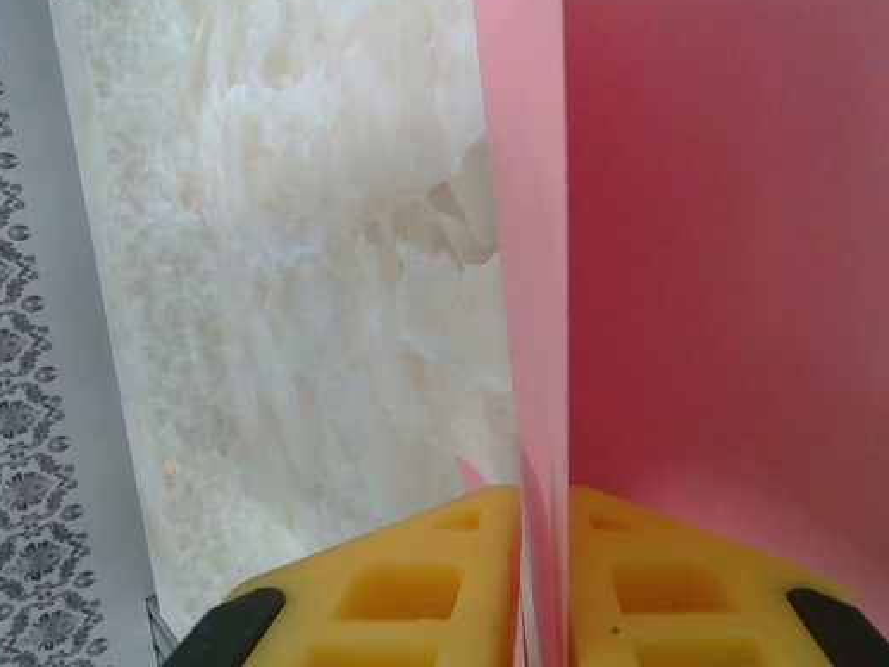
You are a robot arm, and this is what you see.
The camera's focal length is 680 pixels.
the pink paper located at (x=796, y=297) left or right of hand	right
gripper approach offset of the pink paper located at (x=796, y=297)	14mm
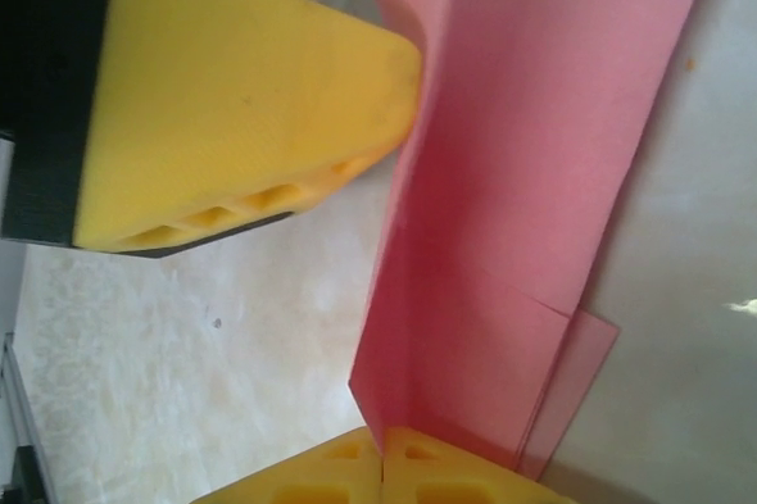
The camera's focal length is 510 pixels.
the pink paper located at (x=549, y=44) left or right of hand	right
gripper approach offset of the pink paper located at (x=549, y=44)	20mm
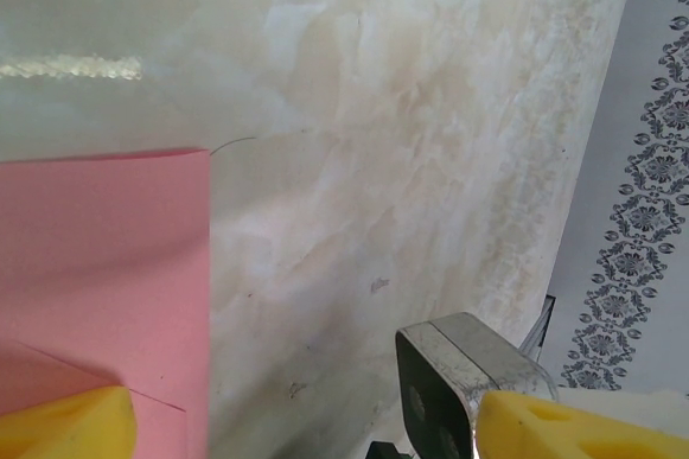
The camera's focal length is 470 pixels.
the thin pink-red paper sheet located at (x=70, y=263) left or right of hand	left
